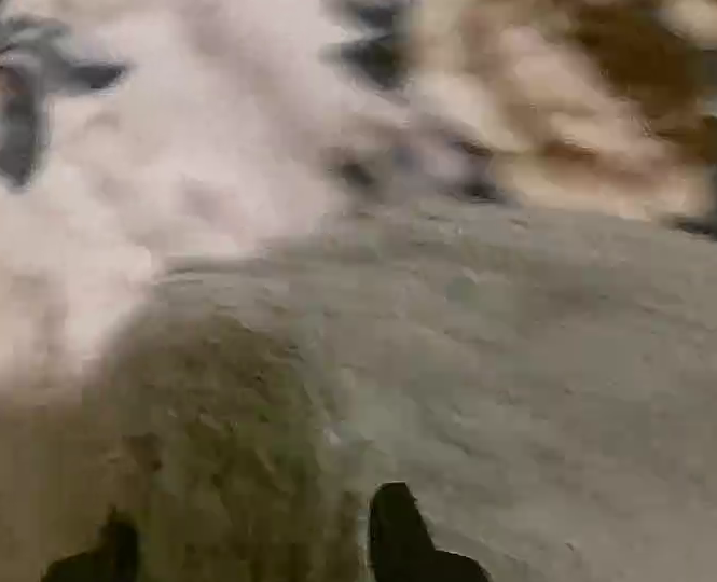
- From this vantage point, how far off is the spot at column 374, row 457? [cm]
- about 16.1 centimetres
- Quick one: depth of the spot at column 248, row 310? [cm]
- about 17.3 centimetres
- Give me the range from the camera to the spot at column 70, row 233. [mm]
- about 180 millimetres
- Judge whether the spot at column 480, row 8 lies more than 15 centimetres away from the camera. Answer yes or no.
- yes
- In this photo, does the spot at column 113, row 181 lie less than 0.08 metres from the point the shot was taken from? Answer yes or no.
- no
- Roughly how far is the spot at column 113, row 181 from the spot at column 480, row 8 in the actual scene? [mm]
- about 129 millimetres
